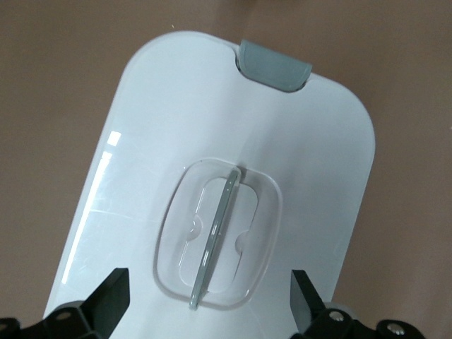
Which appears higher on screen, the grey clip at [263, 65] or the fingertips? The grey clip at [263, 65] is higher in the photo.
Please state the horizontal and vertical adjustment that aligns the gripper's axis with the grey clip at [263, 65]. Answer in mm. Move the gripper 41mm right and 151mm up.
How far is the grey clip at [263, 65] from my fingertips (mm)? My estimate: 182mm.
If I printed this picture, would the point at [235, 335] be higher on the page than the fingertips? No.
